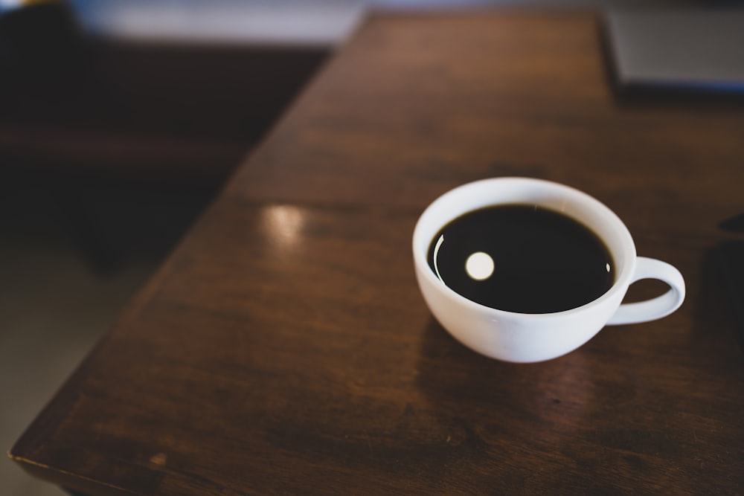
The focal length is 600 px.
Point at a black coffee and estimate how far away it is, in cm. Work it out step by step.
Pixel: (522, 259)
Edges: (428, 249), (613, 270)
Apparent size = √((613 − 428)² + (270 − 249)²) = 186 px
Actual size ≈ 8.6 cm
Distance = focal length × actual size ÷ apparent size = 600 × 8.6 ÷ 186 = 27.7 cm
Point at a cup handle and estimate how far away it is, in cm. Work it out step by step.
Pixel: (653, 303)
Edges: (616, 325), (675, 268)
Apparent size = √((675 − 616)² + (325 − 268)²) = 82 px
Actual size ≈ 3.5 cm
Distance = focal length × actual size ÷ apparent size = 600 × 3.5 ÷ 82 = 25.6 cm
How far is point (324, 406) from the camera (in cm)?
28.0
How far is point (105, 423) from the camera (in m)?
0.284
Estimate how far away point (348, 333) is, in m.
0.308
